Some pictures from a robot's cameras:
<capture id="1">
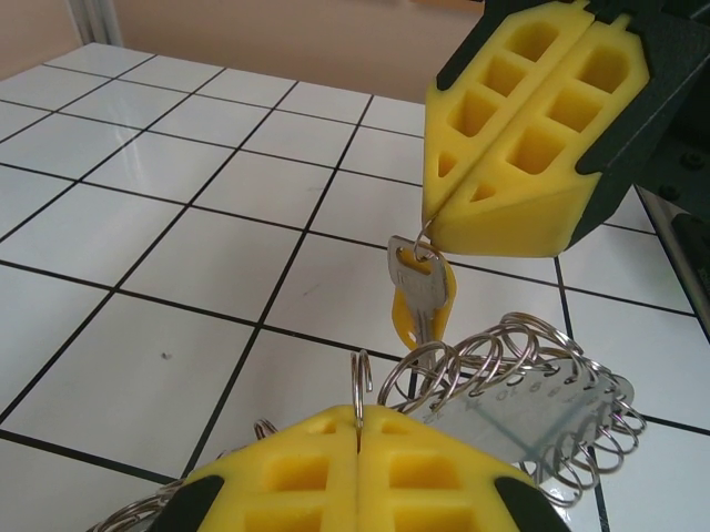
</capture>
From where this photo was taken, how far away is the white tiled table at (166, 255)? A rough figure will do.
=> 0.31 m
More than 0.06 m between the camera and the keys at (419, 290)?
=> Yes
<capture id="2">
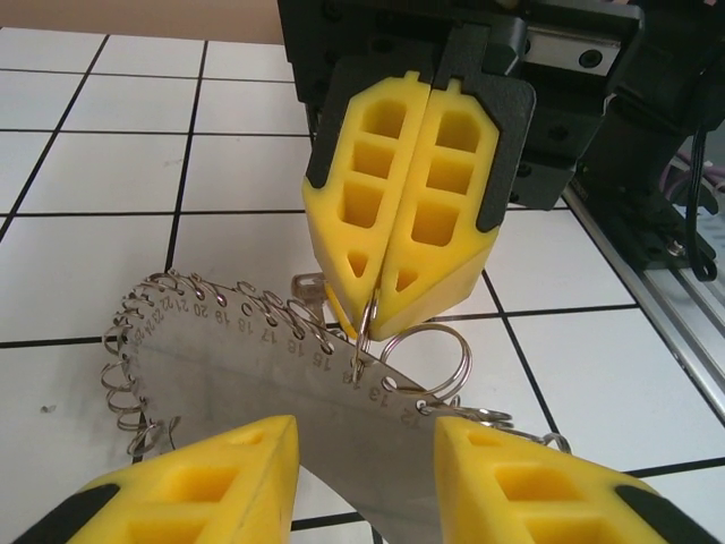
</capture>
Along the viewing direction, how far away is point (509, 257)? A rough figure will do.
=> 0.31 m
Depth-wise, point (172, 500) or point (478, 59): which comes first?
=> Point (172, 500)
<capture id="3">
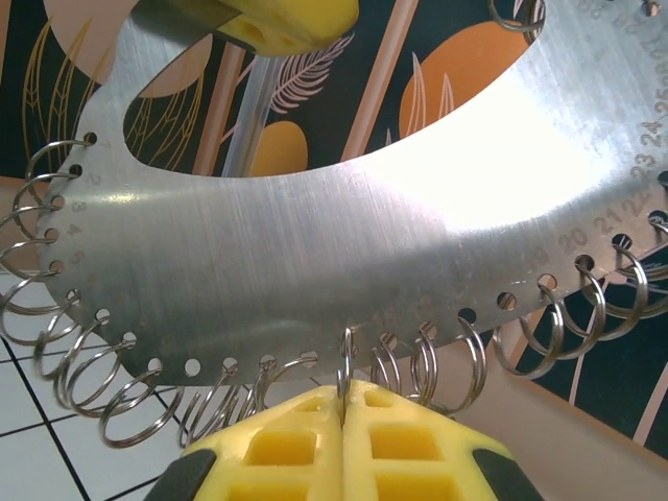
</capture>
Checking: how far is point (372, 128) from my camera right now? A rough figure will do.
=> 0.68 m
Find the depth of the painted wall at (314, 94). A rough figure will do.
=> 0.76 m
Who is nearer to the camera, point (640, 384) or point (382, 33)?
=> Point (640, 384)
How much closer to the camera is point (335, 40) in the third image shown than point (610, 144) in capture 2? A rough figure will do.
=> 0.24 m
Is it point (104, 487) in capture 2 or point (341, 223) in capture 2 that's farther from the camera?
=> Point (341, 223) in capture 2
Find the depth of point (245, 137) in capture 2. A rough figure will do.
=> 0.37 m
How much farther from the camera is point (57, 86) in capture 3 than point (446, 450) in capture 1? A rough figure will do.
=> 0.52 m
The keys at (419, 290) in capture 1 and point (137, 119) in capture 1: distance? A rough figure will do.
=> 0.44 m
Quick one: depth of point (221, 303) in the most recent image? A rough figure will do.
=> 0.11 m
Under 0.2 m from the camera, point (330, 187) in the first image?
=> No
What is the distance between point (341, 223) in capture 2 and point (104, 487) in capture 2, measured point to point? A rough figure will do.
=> 0.07 m
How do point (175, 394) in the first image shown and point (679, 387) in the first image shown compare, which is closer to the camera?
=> Point (175, 394) in the first image shown
